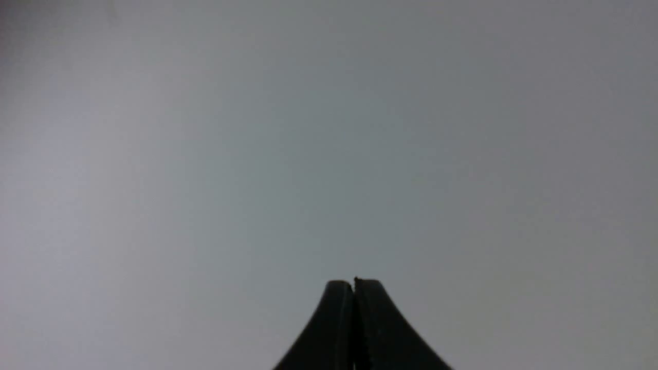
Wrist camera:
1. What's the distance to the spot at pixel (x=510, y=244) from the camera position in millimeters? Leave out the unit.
362
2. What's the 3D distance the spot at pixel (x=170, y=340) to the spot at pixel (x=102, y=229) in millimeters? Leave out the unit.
118
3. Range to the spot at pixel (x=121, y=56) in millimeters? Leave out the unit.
458
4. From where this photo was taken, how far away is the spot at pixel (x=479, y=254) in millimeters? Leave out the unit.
364
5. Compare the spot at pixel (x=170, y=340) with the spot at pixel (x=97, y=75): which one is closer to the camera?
spot at pixel (x=170, y=340)
